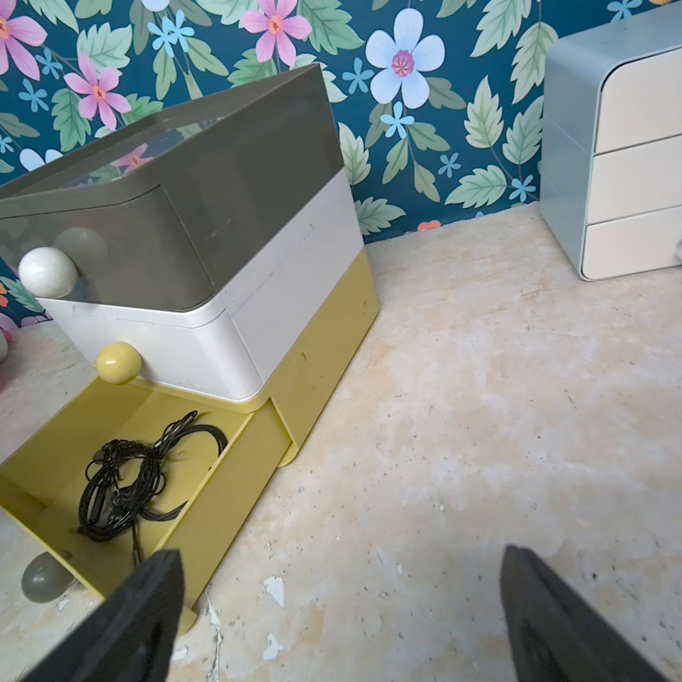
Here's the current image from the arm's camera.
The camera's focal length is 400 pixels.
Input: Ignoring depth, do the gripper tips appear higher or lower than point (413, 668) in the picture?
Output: Higher.
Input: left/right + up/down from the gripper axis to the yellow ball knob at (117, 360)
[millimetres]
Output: 150 mm left and 44 mm down.
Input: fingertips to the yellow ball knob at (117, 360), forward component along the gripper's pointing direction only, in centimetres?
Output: Approx. 18 cm.
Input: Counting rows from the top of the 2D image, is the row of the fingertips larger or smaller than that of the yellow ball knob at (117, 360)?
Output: Larger.
